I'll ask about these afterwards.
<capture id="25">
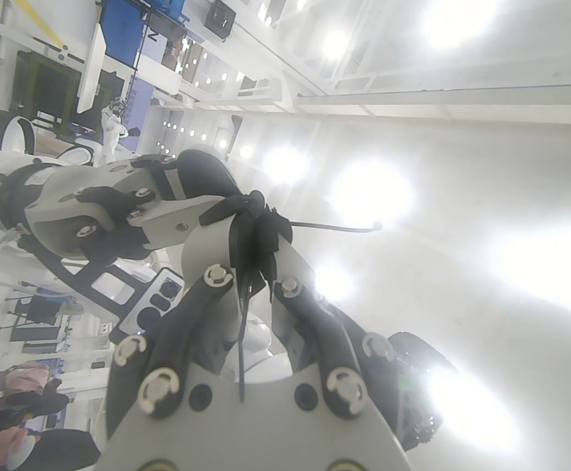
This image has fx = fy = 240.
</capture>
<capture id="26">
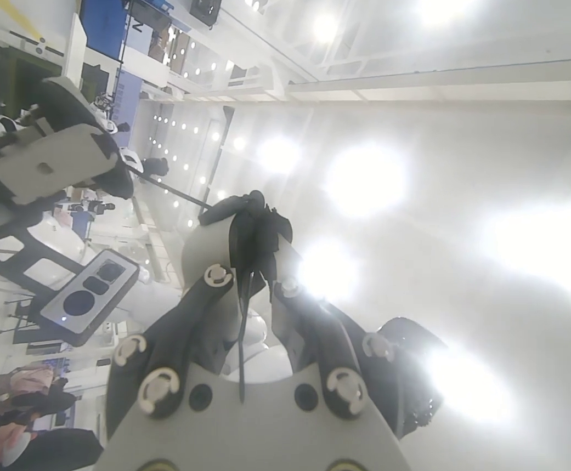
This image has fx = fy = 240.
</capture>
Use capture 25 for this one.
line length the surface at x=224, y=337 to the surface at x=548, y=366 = 4.00 m
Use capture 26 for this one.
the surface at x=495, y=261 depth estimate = 3.21 m
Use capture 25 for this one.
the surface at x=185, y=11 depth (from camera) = 4.25 m
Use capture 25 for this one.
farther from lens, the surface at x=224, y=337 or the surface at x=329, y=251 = The surface at x=329, y=251
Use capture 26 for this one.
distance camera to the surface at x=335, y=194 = 4.64 m
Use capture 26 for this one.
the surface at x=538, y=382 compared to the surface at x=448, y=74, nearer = The surface at x=538, y=382
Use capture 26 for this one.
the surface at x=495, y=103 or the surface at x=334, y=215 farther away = The surface at x=334, y=215
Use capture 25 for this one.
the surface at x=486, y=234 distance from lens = 3.33 m
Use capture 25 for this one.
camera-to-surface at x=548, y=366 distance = 2.84 m
